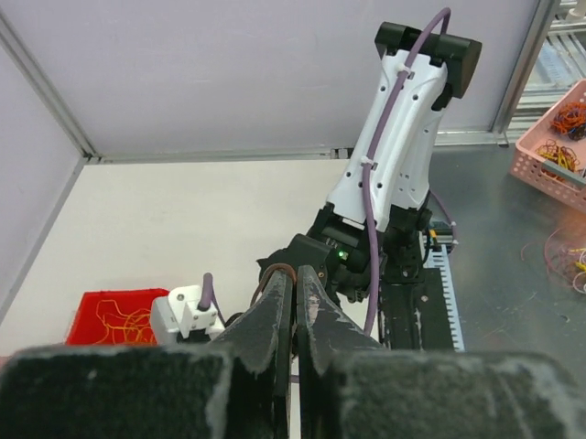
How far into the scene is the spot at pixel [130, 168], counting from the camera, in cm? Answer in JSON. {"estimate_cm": 96.7}
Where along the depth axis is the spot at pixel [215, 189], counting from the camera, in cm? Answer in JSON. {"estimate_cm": 89.5}
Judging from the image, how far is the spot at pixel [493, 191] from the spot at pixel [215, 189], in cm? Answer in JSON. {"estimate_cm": 59.5}
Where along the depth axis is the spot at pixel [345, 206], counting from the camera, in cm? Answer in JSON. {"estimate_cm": 40.5}
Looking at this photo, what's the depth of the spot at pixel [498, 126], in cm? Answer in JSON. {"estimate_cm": 89.5}
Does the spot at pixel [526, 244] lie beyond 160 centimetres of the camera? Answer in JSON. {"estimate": false}
